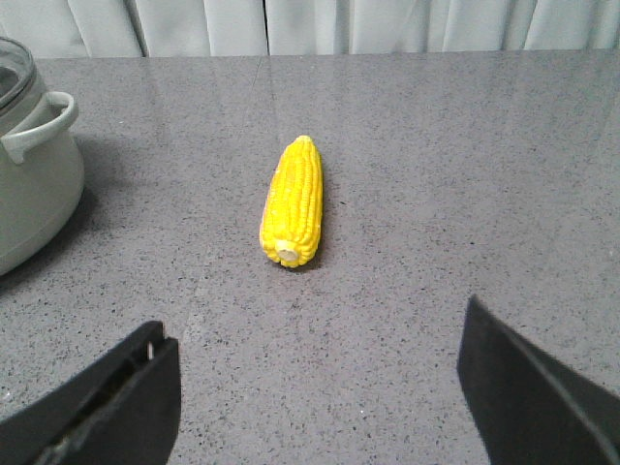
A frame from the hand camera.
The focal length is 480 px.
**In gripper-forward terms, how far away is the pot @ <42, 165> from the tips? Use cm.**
28.6 cm.

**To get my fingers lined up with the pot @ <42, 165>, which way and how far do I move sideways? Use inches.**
8.7 in left.

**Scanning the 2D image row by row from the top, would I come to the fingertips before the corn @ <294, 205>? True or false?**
False.

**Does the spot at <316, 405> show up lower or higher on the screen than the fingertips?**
Lower.

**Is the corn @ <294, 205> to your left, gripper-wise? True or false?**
True.

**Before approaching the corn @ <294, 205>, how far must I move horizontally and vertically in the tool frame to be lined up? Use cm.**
1.6 cm left / 5.9 cm down.

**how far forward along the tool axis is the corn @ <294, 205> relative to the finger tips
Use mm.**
285 mm.

